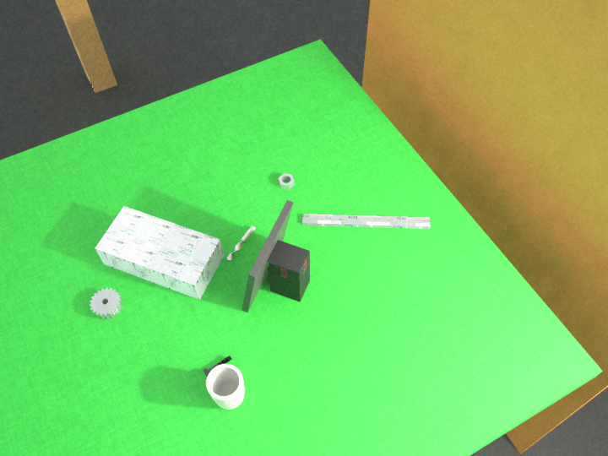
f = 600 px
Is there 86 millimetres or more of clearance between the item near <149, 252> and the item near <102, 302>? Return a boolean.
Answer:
false
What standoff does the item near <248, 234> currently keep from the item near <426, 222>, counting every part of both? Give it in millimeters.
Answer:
roughly 81 millimetres
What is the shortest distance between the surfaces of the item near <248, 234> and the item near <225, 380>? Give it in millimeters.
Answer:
roughly 201 millimetres
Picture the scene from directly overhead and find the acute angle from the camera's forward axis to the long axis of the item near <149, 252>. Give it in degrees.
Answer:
roughly 67 degrees
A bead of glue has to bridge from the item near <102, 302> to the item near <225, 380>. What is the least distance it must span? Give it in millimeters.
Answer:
roughly 203 millimetres
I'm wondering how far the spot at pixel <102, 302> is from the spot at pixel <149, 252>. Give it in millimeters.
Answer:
roughly 108 millimetres
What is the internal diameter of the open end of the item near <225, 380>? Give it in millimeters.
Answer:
roughly 41 millimetres
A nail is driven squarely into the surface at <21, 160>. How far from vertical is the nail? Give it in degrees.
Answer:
roughly 0 degrees
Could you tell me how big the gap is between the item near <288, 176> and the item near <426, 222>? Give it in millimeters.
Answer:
roughly 62 millimetres
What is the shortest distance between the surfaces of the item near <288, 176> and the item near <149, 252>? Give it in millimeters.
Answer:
roughly 168 millimetres
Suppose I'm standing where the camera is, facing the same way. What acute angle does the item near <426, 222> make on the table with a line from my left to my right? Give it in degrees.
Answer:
roughly 2 degrees
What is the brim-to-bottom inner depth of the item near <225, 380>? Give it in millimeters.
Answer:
roughly 56 millimetres
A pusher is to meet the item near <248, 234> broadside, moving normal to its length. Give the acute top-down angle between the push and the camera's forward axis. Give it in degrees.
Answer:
roughly 59 degrees
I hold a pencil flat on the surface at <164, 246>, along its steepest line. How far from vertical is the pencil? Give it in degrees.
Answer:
roughly 90 degrees
